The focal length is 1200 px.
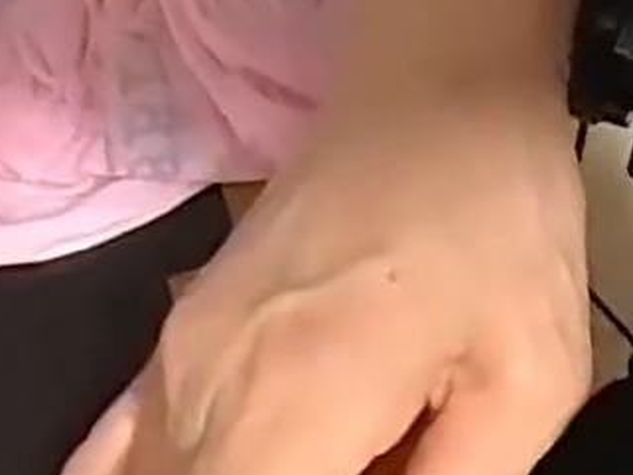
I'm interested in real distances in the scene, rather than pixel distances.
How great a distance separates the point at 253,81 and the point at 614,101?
0.294 feet

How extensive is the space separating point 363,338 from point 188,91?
0.13m

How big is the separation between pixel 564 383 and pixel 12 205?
158 mm

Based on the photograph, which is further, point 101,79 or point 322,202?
point 101,79

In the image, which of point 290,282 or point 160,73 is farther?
point 160,73

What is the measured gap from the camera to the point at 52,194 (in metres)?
0.31

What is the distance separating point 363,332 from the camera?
196 mm

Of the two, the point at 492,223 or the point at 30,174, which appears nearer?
the point at 492,223

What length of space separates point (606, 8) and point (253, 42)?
93mm

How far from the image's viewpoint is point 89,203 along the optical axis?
1.002 feet

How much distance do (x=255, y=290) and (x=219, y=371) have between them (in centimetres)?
1.5

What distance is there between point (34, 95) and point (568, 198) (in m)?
0.15

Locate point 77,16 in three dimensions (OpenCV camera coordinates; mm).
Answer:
(-63, -59, 322)

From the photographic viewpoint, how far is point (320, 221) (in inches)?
8.42

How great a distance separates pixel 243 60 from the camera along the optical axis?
0.995ft

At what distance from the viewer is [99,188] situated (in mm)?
305

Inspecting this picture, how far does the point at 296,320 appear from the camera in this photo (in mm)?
199

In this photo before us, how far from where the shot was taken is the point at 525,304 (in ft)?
0.69

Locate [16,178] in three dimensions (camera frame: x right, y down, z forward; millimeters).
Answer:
(-76, -15, 311)

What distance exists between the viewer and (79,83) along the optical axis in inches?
12.44

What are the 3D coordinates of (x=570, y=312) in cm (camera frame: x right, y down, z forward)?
(4.5, 1.3, 21.4)
